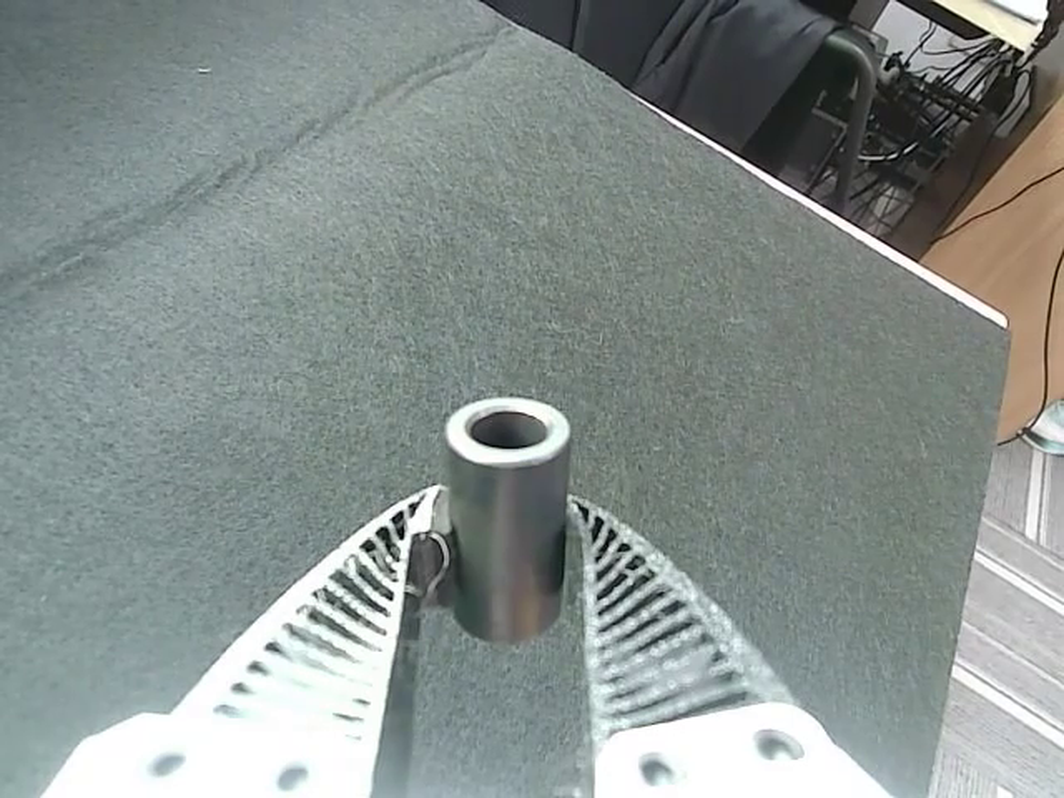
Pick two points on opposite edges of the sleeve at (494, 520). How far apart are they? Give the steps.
Physical size ~ 1.7 cm
Endpoints: (451, 520), (566, 520)
Size in pixels = 566 - 451 = 115 px
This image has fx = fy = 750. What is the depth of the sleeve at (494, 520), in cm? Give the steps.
Distance = focal length * physical size / size in pixels = 750 * 1.7 / 115 = 11.1 cm
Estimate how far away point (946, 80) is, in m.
1.523
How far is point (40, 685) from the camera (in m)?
0.170
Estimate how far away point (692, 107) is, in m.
1.017
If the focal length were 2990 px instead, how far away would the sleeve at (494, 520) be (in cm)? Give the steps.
Distance = focal length * physical size / size in pixels = 2990 * 1.7 / 115 = 44.2 cm
